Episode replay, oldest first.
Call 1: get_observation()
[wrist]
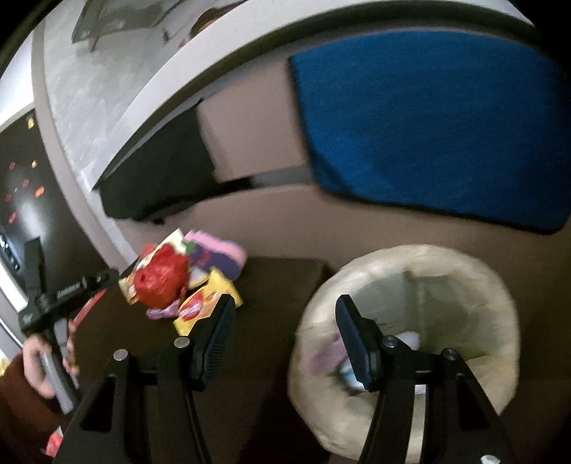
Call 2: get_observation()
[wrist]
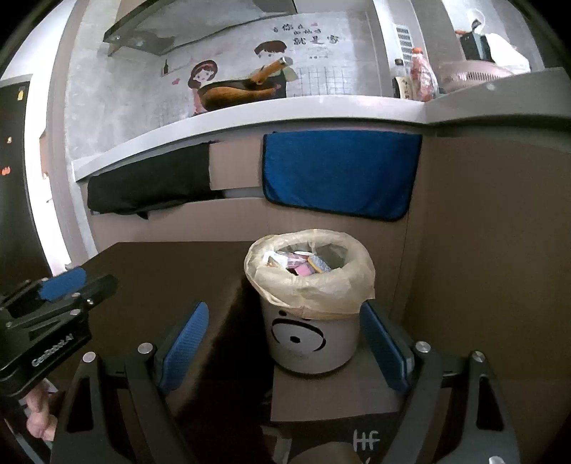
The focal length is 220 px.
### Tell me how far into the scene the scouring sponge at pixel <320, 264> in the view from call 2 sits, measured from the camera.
47.1 cm

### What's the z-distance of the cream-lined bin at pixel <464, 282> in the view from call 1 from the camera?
18.6 cm

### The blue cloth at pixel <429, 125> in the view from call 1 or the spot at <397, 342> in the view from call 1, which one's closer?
the spot at <397, 342> in the view from call 1

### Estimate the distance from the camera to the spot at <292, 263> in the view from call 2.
43.3 cm

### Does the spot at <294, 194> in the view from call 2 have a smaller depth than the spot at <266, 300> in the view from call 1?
no

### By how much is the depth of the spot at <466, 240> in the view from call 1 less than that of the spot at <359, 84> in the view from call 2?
60.2 cm

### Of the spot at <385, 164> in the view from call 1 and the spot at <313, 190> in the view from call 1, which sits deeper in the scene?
the spot at <313, 190> in the view from call 1

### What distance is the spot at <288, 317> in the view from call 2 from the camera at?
39.1 cm

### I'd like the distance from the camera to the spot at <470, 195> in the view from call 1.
16.7 cm

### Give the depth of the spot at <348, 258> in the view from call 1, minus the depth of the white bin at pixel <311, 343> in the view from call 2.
-8.7 cm

